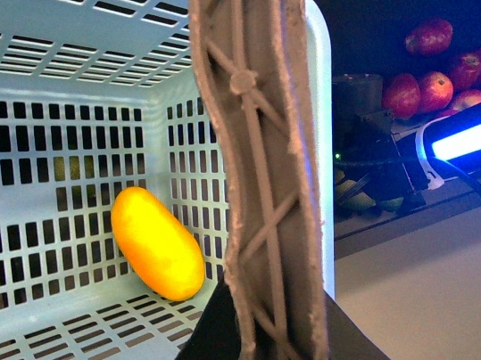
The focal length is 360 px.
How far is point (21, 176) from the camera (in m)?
0.29
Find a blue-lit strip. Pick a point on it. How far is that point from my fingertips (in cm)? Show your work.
Where the fingertips would meet: at (259, 251), depth ~ 10.2 cm
Blue-lit strip: at (473, 133), depth ~ 36.3 cm
Ahead = object depth - fingertip depth = 36.3 - 10.2 = 26.1 cm
Right of the fingertips ~ 24.7 cm
Down from the fingertips ~ -7.4 cm
Distance = sqrt(ahead**2 + right**2 + down**2) = sqrt(26.1**2 + 24.7**2 + (-7.4)**2) = 36.7 cm
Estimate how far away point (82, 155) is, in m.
0.32
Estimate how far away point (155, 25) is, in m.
0.21
